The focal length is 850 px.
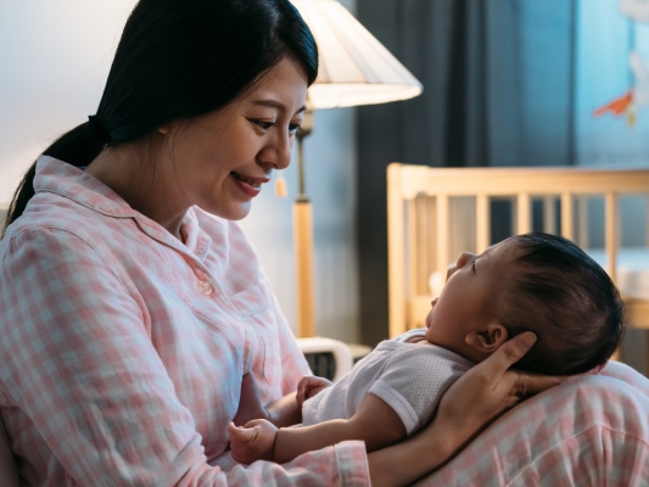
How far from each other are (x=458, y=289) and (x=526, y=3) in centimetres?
210

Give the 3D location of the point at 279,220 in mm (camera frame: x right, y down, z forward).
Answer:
(-150, -75, 2847)

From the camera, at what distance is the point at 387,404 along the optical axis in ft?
3.04

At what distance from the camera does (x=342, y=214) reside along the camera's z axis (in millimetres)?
3257

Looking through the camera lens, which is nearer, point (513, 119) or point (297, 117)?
point (297, 117)

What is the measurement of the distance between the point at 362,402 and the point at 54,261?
363 mm

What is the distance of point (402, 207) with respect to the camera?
239cm

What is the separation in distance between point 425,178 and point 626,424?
148 centimetres

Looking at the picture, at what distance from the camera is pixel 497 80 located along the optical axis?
2.93 m

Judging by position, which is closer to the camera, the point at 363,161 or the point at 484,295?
the point at 484,295

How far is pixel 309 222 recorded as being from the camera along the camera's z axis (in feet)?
7.65

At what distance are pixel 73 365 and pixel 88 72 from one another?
127cm

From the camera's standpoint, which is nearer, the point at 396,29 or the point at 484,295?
the point at 484,295

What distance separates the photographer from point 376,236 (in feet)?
10.7

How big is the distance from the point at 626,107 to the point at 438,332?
191cm

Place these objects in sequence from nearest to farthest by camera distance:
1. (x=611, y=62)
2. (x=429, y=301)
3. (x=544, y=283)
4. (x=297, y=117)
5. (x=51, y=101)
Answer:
(x=544, y=283) < (x=297, y=117) < (x=51, y=101) < (x=429, y=301) < (x=611, y=62)

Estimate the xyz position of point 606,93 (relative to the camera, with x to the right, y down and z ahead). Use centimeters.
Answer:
(96, -51, 289)

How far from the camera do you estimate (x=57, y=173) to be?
106 cm

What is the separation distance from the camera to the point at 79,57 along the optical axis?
1.94 metres

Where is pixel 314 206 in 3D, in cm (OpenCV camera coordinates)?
(-4, -14, 311)

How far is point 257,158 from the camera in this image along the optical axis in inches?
44.3

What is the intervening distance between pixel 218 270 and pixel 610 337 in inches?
22.2

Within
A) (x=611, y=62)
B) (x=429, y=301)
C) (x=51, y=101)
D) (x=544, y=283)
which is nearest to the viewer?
(x=544, y=283)
